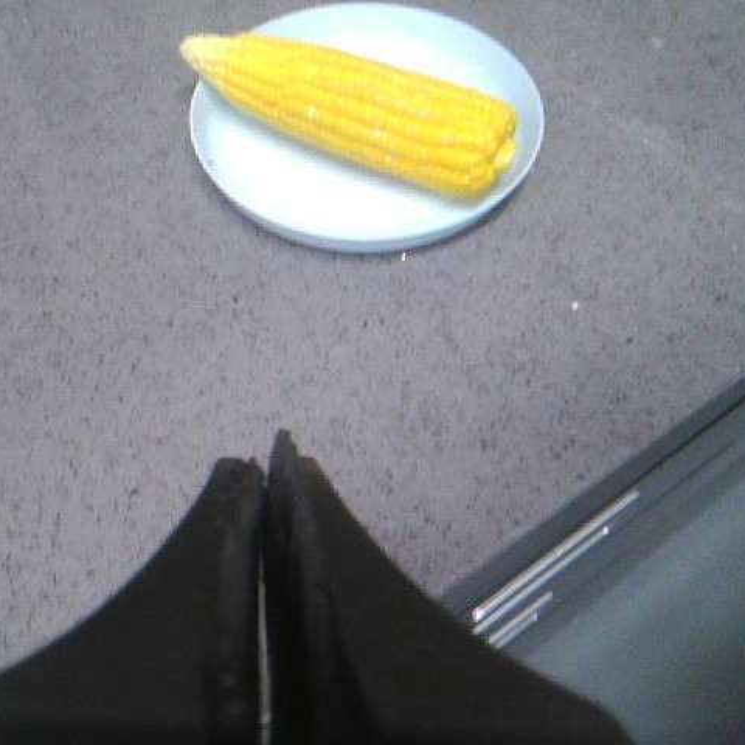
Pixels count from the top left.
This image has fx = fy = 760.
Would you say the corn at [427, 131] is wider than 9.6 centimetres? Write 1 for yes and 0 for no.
0
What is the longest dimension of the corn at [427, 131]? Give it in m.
Roughly 0.180 metres
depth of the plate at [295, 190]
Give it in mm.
Roughly 391 millimetres
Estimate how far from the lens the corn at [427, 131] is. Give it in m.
Roughly 0.356 metres
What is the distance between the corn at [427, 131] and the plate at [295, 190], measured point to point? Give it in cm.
Roughly 7.2 centimetres
